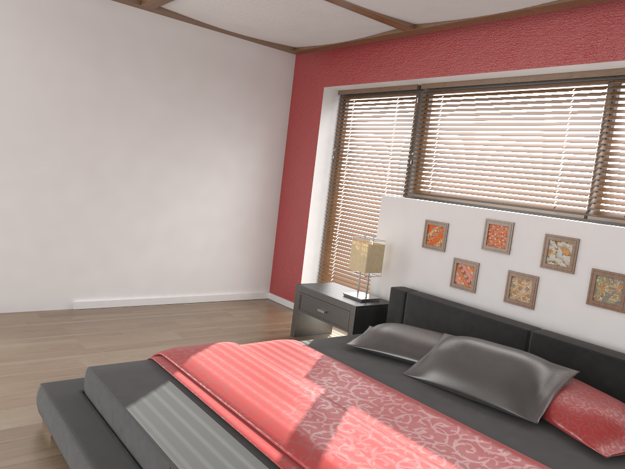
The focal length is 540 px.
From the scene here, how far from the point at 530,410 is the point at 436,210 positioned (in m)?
1.70

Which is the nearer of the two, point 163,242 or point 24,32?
point 24,32

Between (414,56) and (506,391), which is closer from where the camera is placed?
(506,391)

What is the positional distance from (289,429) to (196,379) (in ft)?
1.91

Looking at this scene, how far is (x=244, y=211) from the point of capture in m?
5.21

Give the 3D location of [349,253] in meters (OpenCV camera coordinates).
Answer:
(0.33, 0.17, 4.90)

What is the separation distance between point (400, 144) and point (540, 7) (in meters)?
1.67

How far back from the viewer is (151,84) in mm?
4473

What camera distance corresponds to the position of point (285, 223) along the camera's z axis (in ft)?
17.6

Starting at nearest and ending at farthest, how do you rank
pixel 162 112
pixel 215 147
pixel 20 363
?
pixel 20 363
pixel 162 112
pixel 215 147

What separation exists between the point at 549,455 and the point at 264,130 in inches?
153

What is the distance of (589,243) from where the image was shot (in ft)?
9.76

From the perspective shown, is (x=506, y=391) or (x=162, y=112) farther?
(x=162, y=112)

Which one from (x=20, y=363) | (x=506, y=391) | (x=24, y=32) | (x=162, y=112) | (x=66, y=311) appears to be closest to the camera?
(x=506, y=391)

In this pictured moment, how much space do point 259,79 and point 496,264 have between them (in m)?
2.88

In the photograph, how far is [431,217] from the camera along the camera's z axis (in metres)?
3.83

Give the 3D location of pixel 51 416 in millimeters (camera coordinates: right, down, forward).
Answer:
(-1100, 768, 2281)

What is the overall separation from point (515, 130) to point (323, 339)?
1.89 metres

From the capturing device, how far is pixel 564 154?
3.44 meters

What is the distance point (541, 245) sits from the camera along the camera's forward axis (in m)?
3.19

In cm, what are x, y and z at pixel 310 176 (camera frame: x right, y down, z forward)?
(-2, -55, 507)

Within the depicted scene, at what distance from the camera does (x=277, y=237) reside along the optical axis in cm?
546

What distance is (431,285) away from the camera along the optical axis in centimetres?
381
